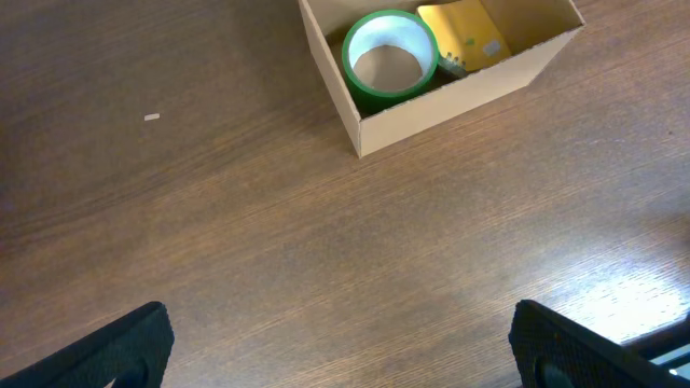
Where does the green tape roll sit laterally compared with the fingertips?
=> 1.8 in to the right
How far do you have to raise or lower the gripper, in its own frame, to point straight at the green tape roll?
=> 2.7 in up
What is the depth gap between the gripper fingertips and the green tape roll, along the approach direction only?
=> 12.5 in
